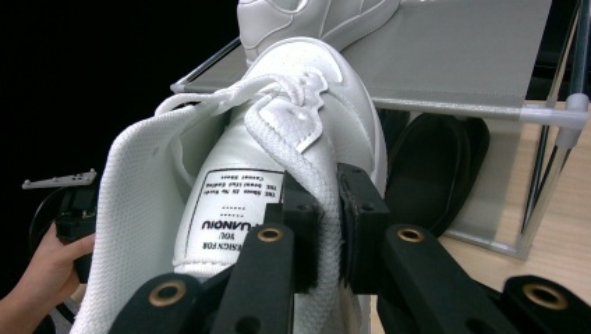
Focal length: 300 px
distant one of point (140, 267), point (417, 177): Point (417, 177).
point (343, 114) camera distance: 14.8 centimeters.
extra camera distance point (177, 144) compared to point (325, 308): 3.6 centimeters.
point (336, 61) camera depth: 17.9 centimeters.
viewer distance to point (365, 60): 34.3 centimeters.
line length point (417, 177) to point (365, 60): 16.7 centimeters.
